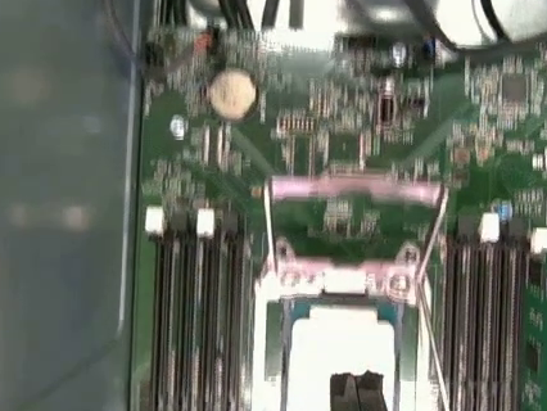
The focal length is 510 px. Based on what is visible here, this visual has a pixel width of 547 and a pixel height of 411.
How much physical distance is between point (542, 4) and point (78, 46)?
0.203 metres

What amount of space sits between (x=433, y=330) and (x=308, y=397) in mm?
60

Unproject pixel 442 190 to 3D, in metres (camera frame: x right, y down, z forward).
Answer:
(0.074, -0.006, 0.217)

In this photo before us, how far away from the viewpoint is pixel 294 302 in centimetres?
21.9

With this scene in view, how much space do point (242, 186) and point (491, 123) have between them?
114 millimetres

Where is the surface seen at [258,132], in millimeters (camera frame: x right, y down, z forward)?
(-6, -32, 225)

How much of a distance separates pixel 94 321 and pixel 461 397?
155 mm

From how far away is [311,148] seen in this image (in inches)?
8.77

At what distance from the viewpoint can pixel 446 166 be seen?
0.218 m

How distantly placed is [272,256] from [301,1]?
119 mm

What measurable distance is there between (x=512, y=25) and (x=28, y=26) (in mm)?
201

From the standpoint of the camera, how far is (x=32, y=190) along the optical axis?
151mm

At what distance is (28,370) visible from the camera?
156mm

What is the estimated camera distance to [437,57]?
0.710 ft

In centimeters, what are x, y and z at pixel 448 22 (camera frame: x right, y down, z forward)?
(8.3, -8.6, 22.9)

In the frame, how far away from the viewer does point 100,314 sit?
205 millimetres

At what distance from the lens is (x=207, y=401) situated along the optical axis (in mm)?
227

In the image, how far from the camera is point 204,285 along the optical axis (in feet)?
0.737
